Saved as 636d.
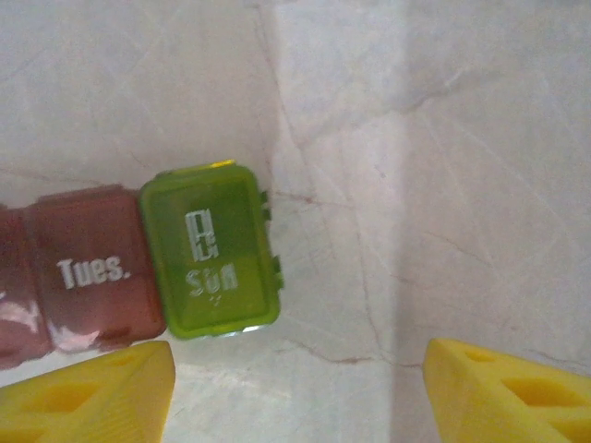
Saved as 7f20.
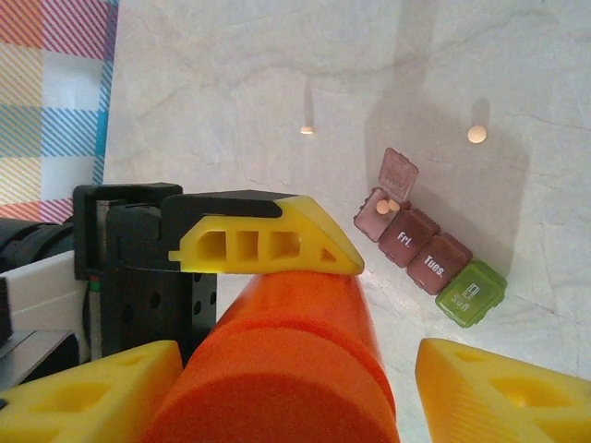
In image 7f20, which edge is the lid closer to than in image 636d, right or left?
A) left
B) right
B
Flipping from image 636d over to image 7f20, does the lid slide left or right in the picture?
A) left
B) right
B
